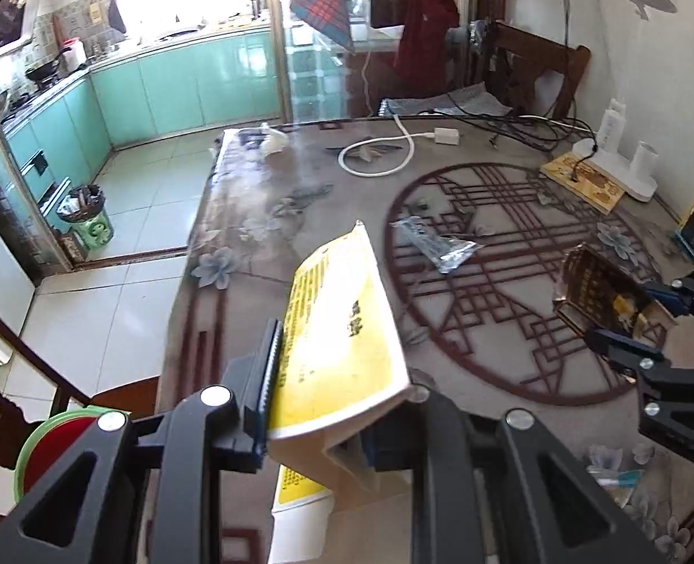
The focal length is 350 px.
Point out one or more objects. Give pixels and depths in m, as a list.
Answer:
- foil wrapper [436,242]: 0.389 m
- yellow medicine box [342,333]: 0.096 m

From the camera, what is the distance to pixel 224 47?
1903 millimetres

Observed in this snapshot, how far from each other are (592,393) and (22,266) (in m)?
2.144

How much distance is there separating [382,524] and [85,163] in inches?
102.78

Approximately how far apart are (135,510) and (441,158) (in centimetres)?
59.4

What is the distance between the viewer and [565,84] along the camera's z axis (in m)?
0.660

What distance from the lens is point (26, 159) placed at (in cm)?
117.5

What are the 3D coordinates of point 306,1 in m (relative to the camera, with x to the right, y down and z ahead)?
(-0.102, -0.803, 0.763)

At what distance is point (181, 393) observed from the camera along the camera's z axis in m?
0.283

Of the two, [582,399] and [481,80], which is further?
[481,80]

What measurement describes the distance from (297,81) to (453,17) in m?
0.559

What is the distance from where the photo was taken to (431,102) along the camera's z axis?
3.137ft

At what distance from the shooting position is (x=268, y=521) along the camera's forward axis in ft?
0.708

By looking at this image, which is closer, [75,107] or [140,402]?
[140,402]

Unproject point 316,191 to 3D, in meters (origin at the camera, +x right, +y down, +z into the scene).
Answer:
(-0.042, -0.130, 0.487)

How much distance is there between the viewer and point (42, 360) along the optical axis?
46.5cm

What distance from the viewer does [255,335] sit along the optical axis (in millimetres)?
329

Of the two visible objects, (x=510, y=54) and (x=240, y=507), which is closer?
(x=240, y=507)
